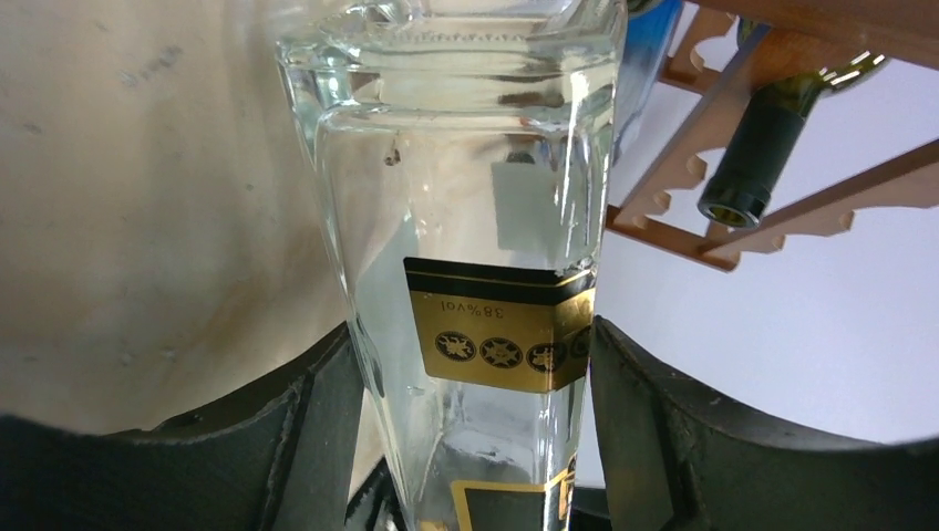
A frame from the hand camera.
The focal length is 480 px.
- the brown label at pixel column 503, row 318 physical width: 4.1 centimeters.
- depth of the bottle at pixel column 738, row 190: 22.3 centimeters.
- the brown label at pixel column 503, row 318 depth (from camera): 10.7 centimeters.
